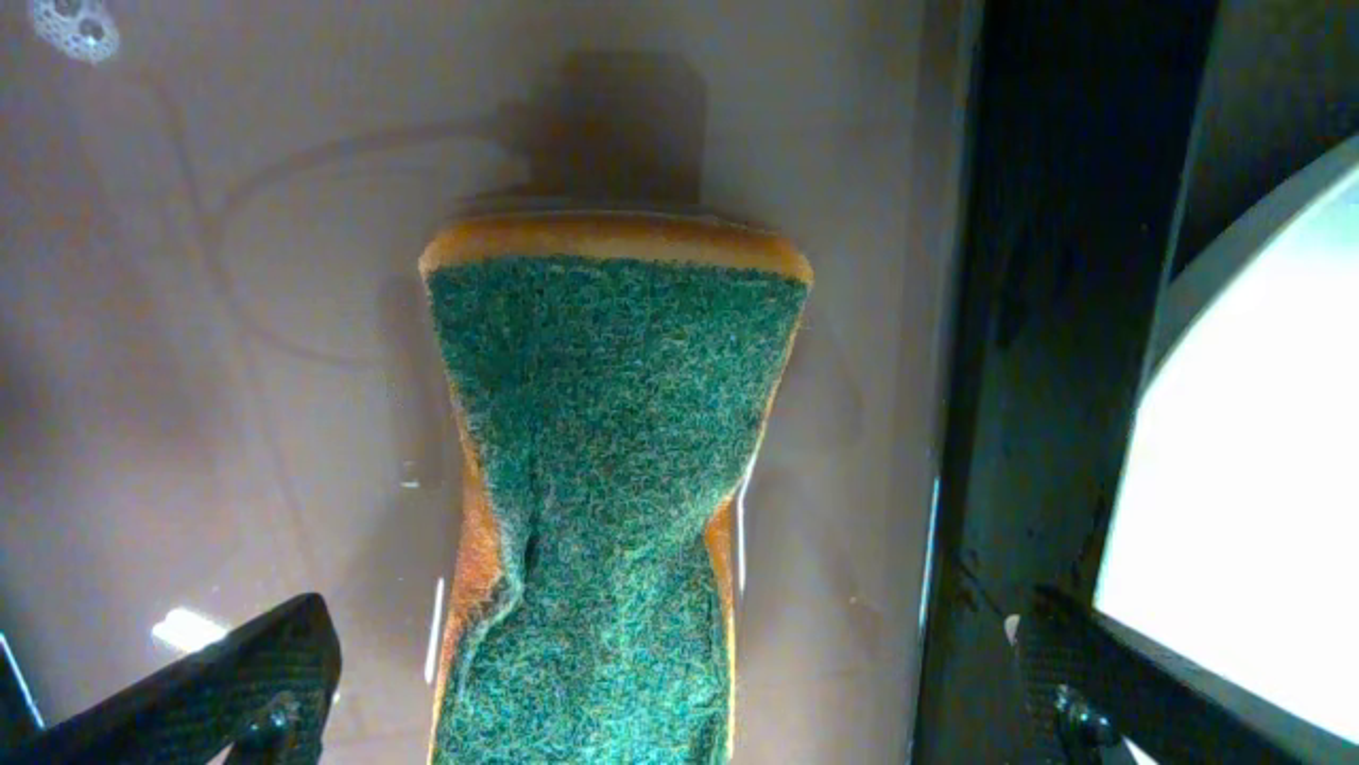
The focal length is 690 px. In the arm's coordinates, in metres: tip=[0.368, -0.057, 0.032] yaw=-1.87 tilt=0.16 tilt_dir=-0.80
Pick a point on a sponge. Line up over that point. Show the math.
Sponge: pixel (616, 315)
Spot straight below the gripper: (669, 579)
Offset right in the image ≈ -0.008 m
Offset up in the image ≈ 0.042 m
Image right, in the arm's axes = (cos(yaw), sin(yaw)) = (cos(-1.87), sin(-1.87)) = (-0.295, -0.956)
Image up, in the arm's axes = (-sin(yaw), cos(yaw)) = (0.956, -0.295)
Move = offset right × image right + offset up × image up = -0.008 × (-0.295, -0.956) + 0.042 × (0.956, -0.295) = (0.043, -0.005) m
Goal = tip + move = (0.368, -0.057) + (0.043, -0.005) = (0.411, -0.062) m
Length of the move = √(0.043² + (-0.005)²) = 0.043 m
Lined up to begin with (within 0.02 m)? 0.043 ≥ 0.02, so no
